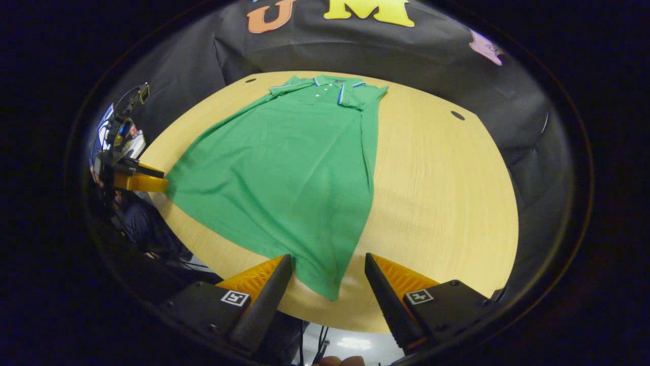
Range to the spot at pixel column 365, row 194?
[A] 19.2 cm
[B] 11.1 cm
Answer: A
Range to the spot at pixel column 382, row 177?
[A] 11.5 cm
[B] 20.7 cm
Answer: B
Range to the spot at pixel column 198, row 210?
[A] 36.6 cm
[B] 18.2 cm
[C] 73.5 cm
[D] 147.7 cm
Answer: B
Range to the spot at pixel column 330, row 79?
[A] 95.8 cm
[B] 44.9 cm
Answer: B
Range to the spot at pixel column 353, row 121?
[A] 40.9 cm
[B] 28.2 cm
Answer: B
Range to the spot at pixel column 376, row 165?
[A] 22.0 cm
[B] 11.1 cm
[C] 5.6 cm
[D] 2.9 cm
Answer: A
